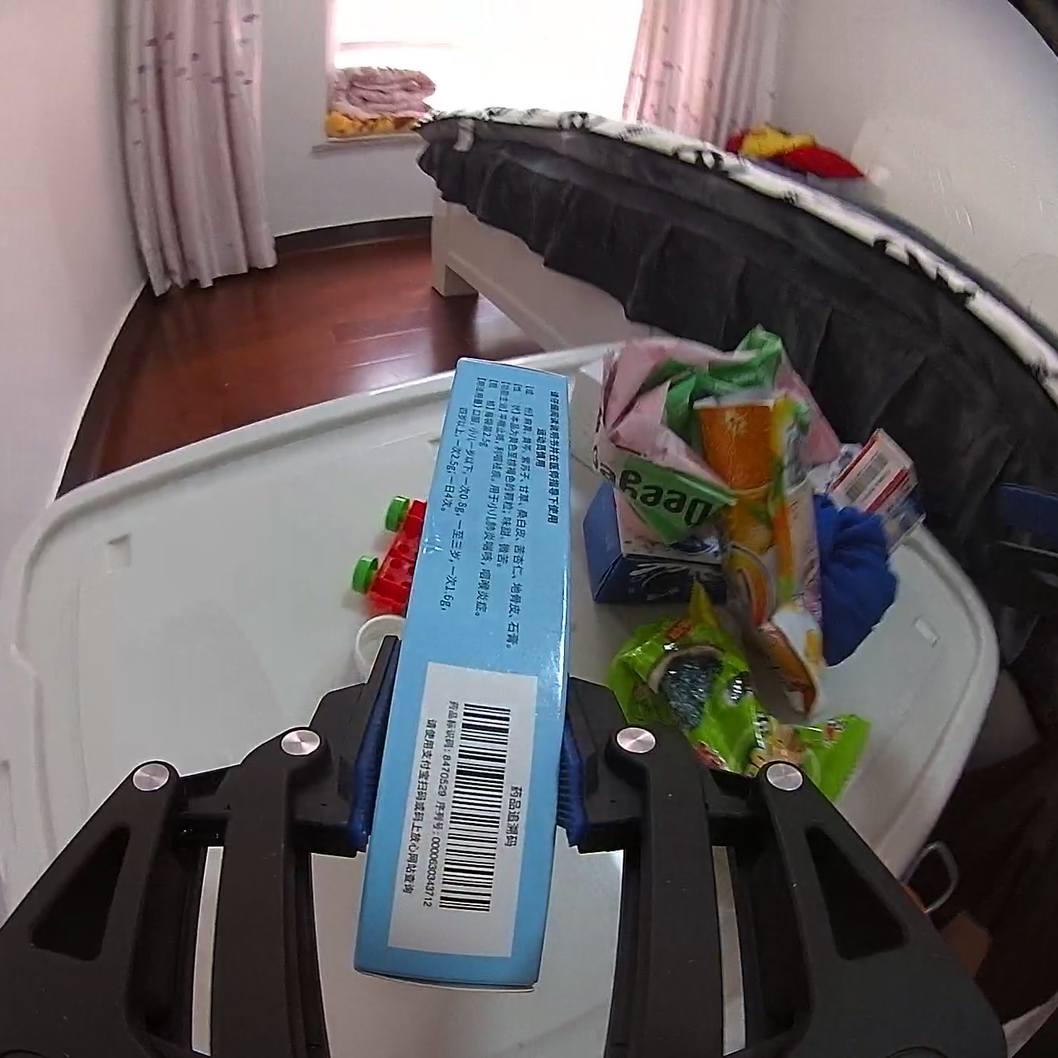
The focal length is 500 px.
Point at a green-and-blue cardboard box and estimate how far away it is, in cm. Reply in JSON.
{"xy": [459, 854], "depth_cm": 7.0}
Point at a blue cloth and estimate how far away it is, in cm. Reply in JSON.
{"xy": [857, 582], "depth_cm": 18.2}
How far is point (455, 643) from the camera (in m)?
0.09
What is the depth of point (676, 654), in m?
0.19
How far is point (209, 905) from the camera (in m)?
0.14
